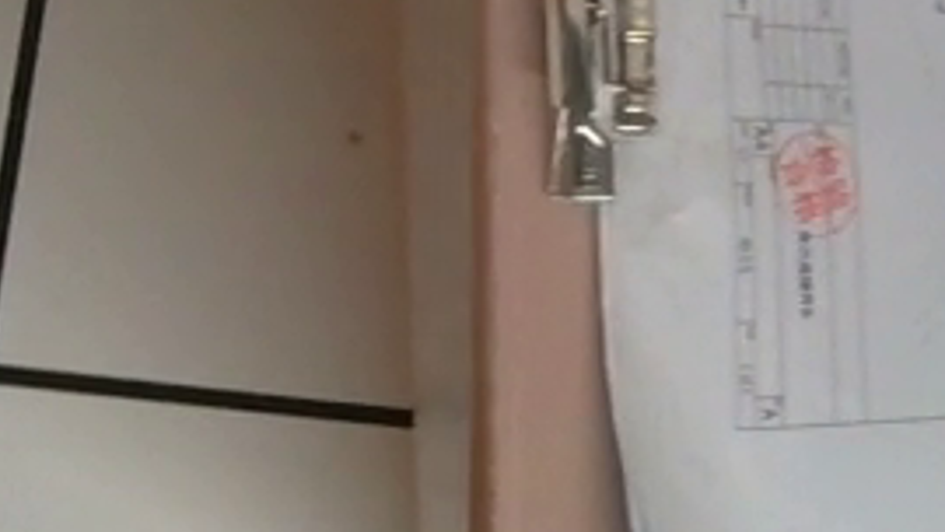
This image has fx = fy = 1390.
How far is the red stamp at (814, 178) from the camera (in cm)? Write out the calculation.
Real span ≈ 2.3 cm
Edge pixels: (809, 135), (821, 232)
Apparent span = √((821 - 809)² + (232 - 135)²) = 98 px
Distance from the camera = focal length · real span / apparent span = 1390 · 2.3 / 98 = 32.6 cm
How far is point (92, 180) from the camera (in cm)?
26.9
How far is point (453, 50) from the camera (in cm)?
29.0
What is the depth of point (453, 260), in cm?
28.6
